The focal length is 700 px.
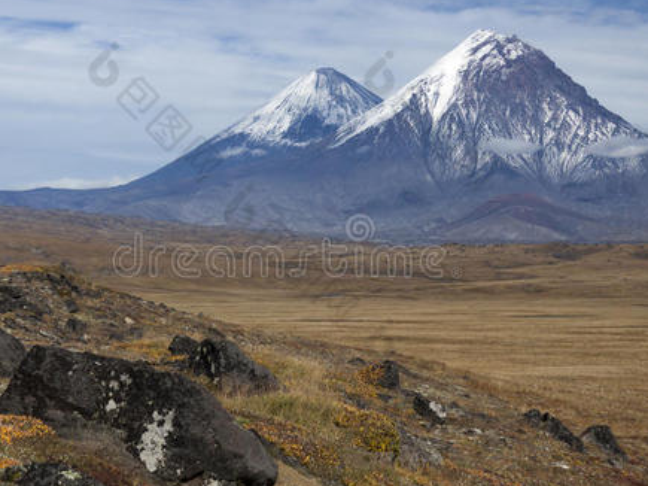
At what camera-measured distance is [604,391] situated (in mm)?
40421

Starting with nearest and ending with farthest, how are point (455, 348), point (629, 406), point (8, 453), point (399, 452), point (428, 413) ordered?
point (8, 453) → point (399, 452) → point (428, 413) → point (629, 406) → point (455, 348)

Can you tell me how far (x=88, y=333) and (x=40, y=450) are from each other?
21887 mm

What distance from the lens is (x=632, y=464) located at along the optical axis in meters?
24.8

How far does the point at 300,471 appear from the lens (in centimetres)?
1456

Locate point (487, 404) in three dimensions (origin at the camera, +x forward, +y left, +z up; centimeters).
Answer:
(3085, -712, -705)

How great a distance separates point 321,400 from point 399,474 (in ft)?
11.6

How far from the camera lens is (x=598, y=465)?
74.8 ft

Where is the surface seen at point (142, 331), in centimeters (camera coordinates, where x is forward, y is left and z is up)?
(3511, 925, -452)

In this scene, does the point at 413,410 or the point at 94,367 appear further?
the point at 413,410

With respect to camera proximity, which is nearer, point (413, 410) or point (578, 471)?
point (578, 471)

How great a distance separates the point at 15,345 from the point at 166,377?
9409mm

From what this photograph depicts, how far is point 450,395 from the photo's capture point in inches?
1235

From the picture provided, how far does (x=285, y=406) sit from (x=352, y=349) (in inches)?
1144

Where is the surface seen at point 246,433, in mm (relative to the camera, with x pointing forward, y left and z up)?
(12906, 1442, -3530)

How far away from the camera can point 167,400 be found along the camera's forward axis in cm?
1249

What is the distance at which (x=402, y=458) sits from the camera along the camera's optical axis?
58.7ft

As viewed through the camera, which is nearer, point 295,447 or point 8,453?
point 8,453

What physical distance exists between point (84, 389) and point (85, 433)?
934 millimetres

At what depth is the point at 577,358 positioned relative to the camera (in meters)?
56.3

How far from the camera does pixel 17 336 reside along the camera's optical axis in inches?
1050

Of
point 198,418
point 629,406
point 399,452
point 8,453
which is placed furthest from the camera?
point 629,406

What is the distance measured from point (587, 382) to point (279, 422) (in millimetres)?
32656
